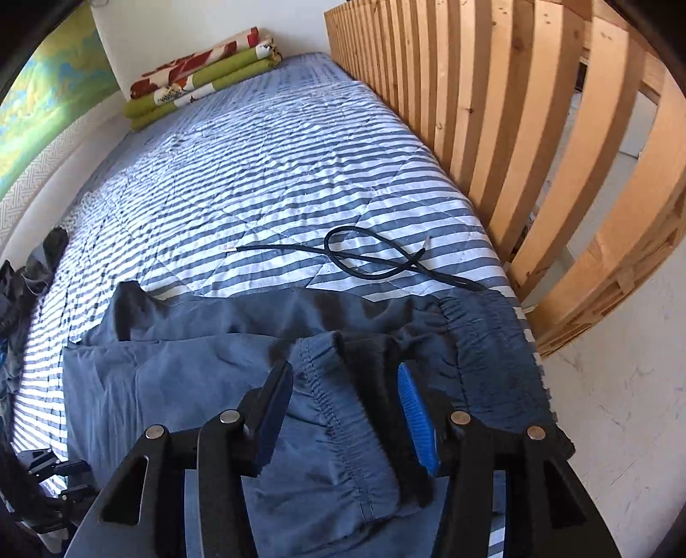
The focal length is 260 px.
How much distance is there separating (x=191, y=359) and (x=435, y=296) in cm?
16.8

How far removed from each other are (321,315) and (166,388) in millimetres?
123

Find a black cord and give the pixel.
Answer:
[368, 261]

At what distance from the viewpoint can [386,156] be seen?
0.894 feet

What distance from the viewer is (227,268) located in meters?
0.223

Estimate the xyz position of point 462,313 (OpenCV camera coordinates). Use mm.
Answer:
(73, 10, 150)

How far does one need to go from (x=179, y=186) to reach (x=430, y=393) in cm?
42.7

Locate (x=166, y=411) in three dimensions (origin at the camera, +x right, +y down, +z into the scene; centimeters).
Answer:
(-12.2, 7.9, 14.0)

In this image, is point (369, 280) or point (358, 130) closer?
point (369, 280)

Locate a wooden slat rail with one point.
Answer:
(536,128)

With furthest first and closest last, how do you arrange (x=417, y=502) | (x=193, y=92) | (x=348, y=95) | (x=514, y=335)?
(x=193, y=92)
(x=348, y=95)
(x=514, y=335)
(x=417, y=502)

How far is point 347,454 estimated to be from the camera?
11.3 cm

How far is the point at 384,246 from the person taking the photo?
206mm

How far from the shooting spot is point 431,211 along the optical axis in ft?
0.704

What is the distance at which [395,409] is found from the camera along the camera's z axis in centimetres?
12.5

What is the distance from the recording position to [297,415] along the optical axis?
12.9cm

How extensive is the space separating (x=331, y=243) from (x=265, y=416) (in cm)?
16.3

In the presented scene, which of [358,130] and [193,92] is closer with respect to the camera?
[358,130]

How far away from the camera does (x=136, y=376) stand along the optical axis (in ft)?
0.505
